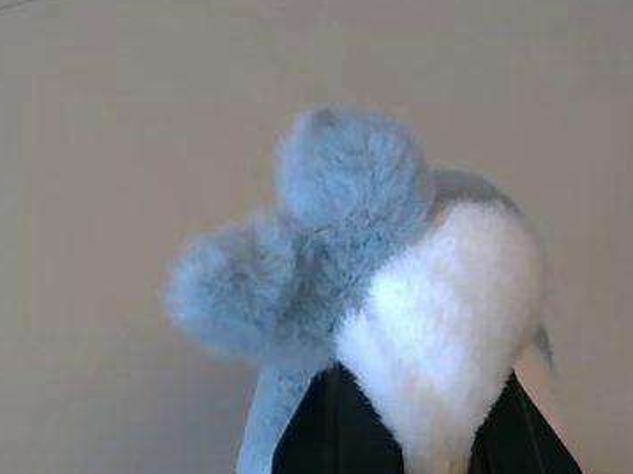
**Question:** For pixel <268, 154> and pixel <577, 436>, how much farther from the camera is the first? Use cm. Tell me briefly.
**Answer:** 6.7 cm, approximately.

